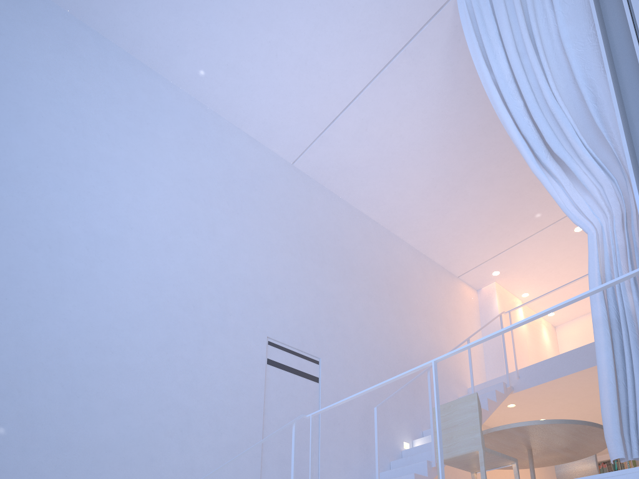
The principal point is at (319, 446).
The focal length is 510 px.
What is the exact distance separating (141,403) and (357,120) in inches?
81.6

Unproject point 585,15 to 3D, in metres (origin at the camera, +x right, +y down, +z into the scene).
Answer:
(0.90, -1.46, 1.73)

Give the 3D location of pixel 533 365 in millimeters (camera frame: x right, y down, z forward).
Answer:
(1485, -559, 3557)

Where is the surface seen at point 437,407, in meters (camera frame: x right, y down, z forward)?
(0.39, -0.13, 1.70)

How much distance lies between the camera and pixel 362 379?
3165 mm

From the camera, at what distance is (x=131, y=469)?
2.09 m

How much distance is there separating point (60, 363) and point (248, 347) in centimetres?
92

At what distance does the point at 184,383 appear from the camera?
7.69ft

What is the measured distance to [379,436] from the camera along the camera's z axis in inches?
124

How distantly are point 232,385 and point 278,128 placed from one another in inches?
64.0

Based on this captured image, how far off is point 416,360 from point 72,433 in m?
2.36

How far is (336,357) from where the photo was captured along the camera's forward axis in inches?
120

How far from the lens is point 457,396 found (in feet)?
12.5

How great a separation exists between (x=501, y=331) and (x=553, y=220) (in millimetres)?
2672

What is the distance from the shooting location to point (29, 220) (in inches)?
81.1

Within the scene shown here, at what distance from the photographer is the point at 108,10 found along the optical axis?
2.40 meters

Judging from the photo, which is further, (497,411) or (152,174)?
(497,411)

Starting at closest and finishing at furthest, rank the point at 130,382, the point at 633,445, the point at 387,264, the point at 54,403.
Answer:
the point at 633,445
the point at 54,403
the point at 130,382
the point at 387,264

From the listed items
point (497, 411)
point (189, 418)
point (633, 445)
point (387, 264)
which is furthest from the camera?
point (497, 411)

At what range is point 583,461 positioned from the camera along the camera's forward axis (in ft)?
7.84

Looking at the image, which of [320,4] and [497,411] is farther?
[497,411]

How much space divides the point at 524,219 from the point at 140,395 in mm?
2991
